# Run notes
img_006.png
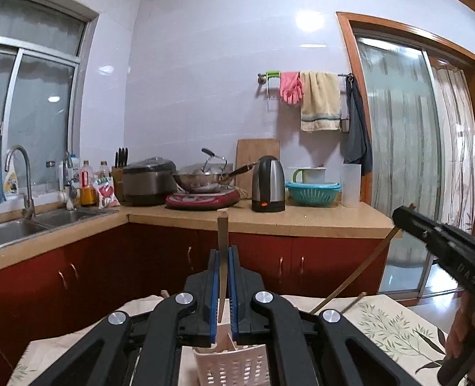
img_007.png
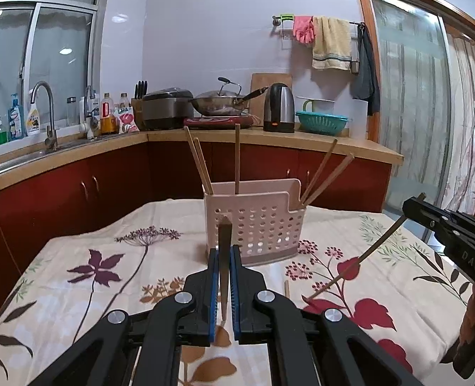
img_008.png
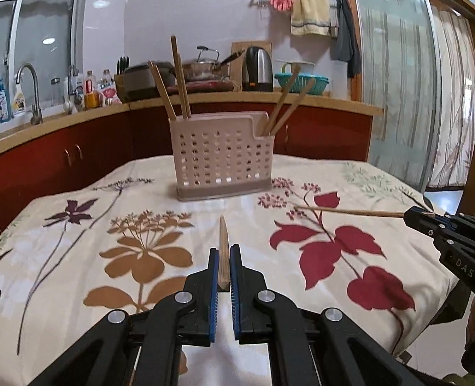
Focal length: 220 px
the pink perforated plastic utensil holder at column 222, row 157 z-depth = 15 inches.
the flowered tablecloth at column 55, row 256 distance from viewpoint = 9 inches.
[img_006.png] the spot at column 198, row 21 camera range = 50 inches.
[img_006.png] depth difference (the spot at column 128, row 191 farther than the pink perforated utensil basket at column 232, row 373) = 31 inches.
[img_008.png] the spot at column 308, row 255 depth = 10 inches.
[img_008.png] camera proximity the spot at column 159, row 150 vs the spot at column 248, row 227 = The spot at column 248, row 227.
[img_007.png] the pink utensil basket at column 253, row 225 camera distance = 15 inches.
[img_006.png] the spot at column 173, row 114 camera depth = 56 inches.
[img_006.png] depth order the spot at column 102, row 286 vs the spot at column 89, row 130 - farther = The spot at column 89, row 130.
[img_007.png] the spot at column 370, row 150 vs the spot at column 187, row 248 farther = The spot at column 370, row 150.
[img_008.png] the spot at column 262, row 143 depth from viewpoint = 15 inches.
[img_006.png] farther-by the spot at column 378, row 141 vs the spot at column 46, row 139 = 12 inches.
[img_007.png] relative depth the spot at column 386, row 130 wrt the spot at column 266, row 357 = 42 inches.
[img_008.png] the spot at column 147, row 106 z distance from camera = 36 inches.
